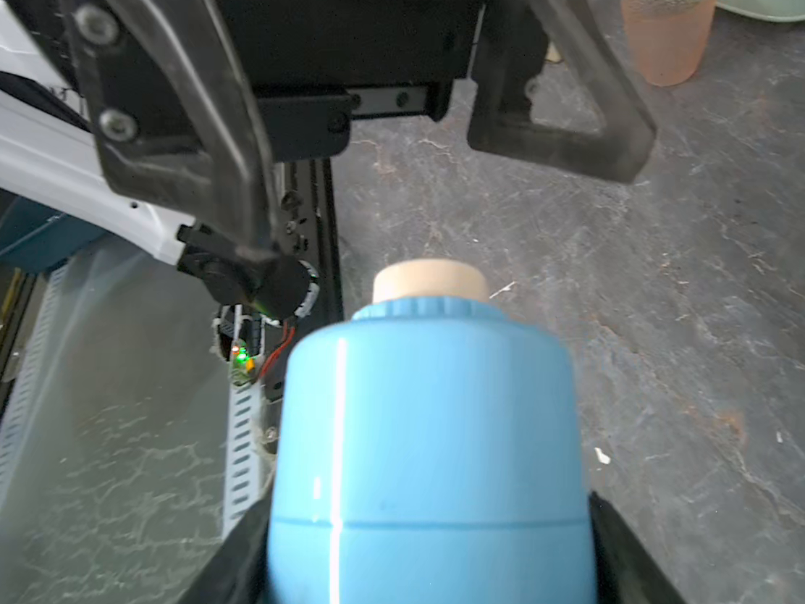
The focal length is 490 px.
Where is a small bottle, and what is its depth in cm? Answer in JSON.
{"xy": [431, 531], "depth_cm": 6.6}
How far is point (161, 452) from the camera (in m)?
0.493
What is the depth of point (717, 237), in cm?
37.1
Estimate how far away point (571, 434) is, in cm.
7.8
